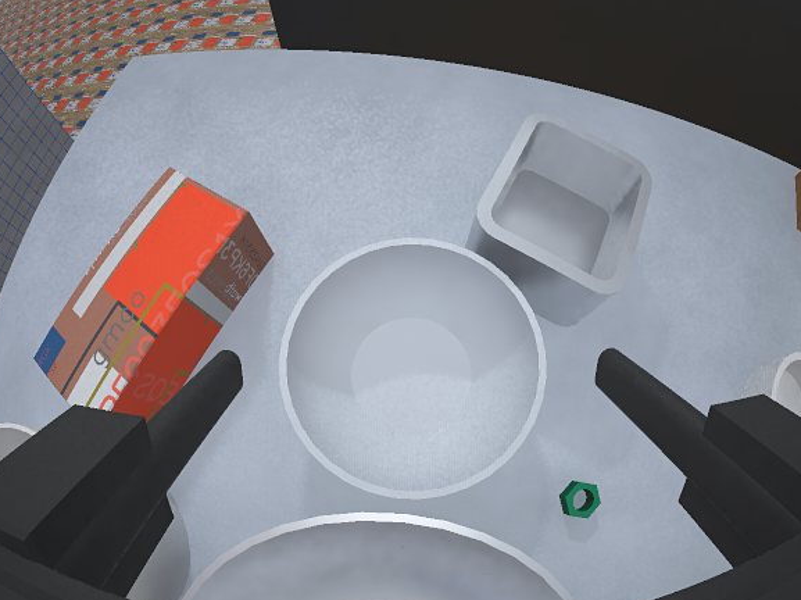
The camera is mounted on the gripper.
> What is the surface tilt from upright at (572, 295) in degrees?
0°
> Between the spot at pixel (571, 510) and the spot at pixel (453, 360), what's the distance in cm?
8.9 cm
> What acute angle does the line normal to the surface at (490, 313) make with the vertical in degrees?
58°
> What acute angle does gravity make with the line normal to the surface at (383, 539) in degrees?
49°
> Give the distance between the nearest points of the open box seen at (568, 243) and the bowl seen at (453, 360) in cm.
0.5 cm
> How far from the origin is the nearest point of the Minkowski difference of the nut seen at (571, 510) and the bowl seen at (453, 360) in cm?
4.5 cm
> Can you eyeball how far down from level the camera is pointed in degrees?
70°
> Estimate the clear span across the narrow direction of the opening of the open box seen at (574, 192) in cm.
5.8 cm
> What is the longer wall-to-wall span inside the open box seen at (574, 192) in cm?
6.9 cm
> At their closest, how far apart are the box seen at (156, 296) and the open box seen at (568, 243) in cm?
9.6 cm
